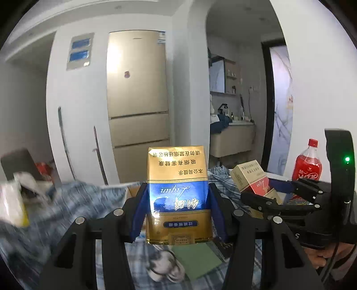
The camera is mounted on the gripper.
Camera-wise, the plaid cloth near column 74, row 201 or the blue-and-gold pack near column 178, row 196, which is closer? blue-and-gold pack
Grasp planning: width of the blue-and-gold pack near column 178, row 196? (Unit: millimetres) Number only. 49
